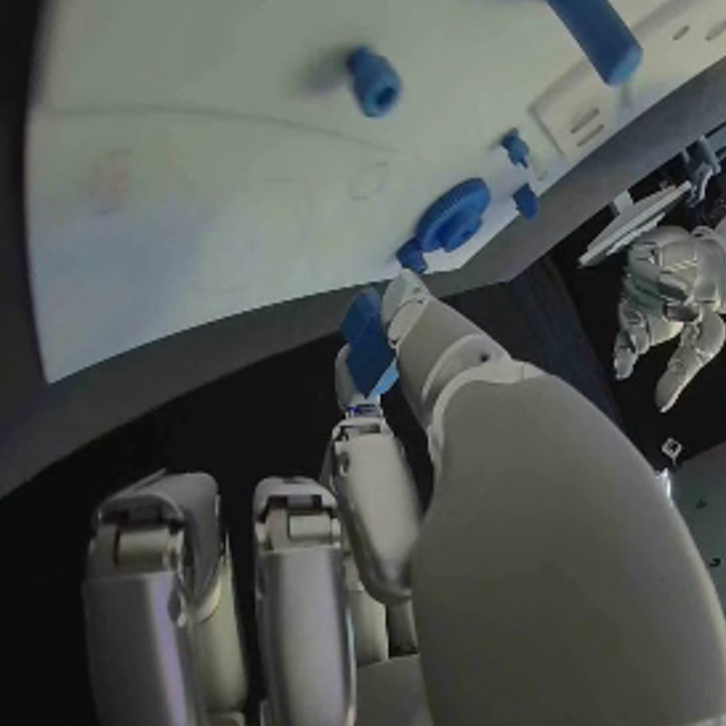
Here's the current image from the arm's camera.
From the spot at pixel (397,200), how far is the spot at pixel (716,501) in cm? 252 centimetres
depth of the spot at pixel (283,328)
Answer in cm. 28 centimetres
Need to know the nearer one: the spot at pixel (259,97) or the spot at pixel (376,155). the spot at pixel (259,97)
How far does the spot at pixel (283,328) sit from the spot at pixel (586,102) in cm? 25 centimetres
